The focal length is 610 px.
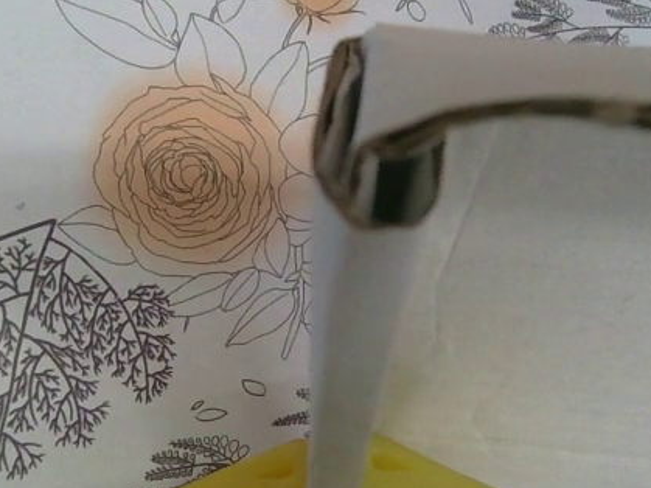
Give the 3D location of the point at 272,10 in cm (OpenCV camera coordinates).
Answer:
(-1.2, -5.3, 13.7)

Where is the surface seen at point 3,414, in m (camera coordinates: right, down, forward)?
(-0.060, 0.032, 0.111)

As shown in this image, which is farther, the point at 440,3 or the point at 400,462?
the point at 440,3

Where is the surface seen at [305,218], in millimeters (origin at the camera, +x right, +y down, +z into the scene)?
(-5, -6, 135)

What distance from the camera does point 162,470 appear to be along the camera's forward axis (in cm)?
11.9

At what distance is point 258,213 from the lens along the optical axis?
0.131m

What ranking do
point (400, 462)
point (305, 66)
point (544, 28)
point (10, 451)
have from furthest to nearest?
point (544, 28) > point (305, 66) > point (10, 451) > point (400, 462)

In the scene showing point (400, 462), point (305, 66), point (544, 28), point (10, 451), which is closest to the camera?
point (400, 462)

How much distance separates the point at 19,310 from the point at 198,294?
0.034 m

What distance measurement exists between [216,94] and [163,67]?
0.012m

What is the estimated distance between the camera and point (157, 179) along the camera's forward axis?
12.5cm

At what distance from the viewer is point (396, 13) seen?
0.149 metres

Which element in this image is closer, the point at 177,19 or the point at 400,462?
the point at 400,462

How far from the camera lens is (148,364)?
0.120 meters

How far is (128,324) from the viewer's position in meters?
0.120

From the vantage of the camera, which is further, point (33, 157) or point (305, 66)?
point (305, 66)

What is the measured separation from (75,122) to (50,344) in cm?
4.4

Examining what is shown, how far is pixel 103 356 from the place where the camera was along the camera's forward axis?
0.386ft

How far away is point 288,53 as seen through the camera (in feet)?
0.451

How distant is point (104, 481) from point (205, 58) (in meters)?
0.089

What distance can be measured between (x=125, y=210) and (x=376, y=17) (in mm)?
76

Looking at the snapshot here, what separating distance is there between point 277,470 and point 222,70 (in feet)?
0.284

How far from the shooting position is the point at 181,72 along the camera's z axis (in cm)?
12.9
